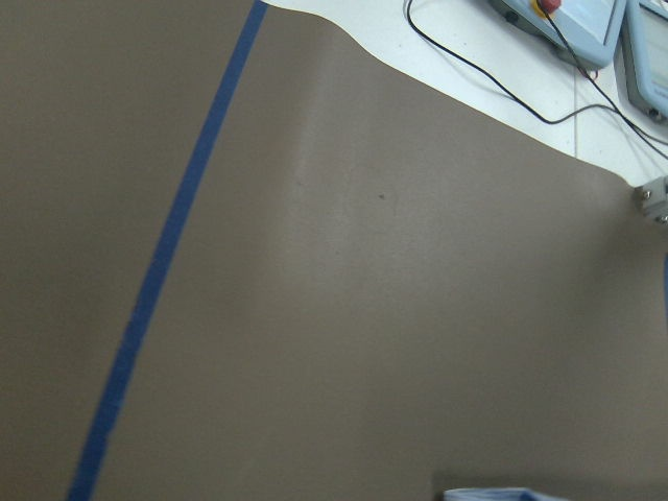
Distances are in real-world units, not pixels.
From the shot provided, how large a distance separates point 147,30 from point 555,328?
347 millimetres

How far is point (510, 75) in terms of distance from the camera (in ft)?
1.990

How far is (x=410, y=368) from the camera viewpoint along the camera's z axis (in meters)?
0.301

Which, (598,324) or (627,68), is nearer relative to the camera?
(598,324)

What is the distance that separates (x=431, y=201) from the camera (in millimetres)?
352

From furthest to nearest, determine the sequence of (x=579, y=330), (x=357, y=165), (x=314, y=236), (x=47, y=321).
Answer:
1. (x=579, y=330)
2. (x=357, y=165)
3. (x=314, y=236)
4. (x=47, y=321)

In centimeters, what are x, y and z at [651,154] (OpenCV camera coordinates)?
(43.7, -13.6, 66.6)

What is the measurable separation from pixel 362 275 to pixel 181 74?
6.76 inches

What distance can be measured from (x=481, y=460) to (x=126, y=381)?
0.211 metres

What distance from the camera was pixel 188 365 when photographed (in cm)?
25.2

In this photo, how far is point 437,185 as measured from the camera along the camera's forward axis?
0.360 m

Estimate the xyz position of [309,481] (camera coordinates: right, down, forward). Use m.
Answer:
(-0.013, 0.120, 0.256)

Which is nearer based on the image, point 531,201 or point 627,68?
point 531,201

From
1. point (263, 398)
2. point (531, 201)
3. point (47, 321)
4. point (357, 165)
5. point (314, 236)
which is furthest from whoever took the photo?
point (531, 201)

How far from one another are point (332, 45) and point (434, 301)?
0.203m

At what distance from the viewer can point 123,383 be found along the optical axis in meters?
0.238

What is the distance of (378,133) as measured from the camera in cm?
35.4

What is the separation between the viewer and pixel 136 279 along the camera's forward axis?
0.842ft

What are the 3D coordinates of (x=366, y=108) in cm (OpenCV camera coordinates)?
(2.4, -10.7, 35.8)

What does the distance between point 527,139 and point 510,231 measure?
9.5cm

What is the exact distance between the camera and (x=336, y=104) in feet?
1.141

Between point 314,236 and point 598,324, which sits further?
point 598,324

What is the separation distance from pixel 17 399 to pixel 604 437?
36.1 centimetres
